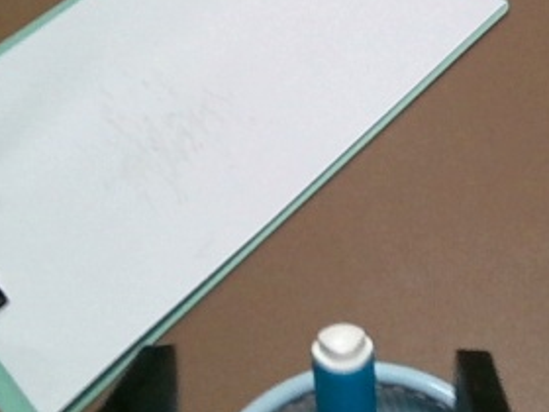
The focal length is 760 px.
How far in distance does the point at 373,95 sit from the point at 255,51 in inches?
2.94

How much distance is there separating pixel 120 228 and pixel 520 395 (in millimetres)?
193

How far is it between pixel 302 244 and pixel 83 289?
0.10 m

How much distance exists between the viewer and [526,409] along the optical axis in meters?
0.28

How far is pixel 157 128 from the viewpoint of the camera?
397mm

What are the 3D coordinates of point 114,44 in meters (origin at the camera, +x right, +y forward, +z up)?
(-0.091, 0.440, 0.093)

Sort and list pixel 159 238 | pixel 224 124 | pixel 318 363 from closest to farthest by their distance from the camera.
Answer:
pixel 318 363 < pixel 159 238 < pixel 224 124

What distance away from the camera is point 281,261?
34.1 centimetres

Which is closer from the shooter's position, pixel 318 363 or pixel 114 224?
pixel 318 363

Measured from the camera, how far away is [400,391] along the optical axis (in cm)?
20.6

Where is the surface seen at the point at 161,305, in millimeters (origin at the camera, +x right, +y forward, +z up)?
(-47, 341, -41)

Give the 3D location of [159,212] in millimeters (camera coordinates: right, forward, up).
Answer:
(-53, 368, -2)

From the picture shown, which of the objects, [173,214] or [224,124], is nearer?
[173,214]

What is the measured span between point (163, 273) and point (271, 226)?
0.05 meters

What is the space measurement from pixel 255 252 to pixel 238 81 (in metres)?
0.10

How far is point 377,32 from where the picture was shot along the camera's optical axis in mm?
400

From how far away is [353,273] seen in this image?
330mm

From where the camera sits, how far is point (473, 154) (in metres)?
0.35

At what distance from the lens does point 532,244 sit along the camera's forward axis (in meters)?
0.32

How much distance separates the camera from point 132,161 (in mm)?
388

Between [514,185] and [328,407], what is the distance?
0.18 meters

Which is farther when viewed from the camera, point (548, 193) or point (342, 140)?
point (342, 140)

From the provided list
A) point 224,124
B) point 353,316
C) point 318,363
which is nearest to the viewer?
point 318,363
